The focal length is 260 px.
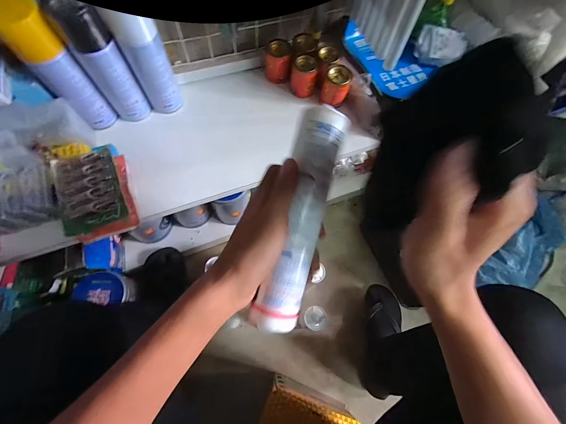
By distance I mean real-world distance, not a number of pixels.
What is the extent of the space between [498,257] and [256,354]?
0.622 meters

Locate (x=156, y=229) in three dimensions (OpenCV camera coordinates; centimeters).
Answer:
(-33.6, 4.7, 68.1)

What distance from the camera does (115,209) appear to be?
407 mm

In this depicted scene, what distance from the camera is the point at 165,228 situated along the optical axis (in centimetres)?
72.5

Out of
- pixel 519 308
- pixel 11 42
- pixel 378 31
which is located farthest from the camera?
pixel 378 31

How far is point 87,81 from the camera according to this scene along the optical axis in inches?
16.81

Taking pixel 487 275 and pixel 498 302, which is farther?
pixel 487 275

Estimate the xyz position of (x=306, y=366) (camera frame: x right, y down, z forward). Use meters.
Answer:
(0.064, 0.414, 0.686)

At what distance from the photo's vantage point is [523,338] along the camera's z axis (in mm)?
308

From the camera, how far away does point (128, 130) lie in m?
0.540

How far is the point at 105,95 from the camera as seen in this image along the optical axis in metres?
0.464

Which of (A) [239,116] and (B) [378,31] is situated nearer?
(B) [378,31]

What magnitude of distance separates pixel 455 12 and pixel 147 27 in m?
0.638

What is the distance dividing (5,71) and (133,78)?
0.173m

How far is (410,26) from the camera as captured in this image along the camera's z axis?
39.9cm

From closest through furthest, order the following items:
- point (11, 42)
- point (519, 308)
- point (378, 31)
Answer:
point (519, 308) → point (11, 42) → point (378, 31)

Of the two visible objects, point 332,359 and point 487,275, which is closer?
point 487,275

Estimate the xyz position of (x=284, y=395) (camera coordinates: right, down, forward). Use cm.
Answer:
(0.3, 35.2, 48.9)

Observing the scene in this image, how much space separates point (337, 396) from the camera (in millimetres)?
662

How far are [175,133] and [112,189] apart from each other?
245 mm

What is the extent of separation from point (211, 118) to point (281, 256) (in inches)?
21.04

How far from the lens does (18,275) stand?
2.063ft

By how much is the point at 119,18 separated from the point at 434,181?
47.6 centimetres
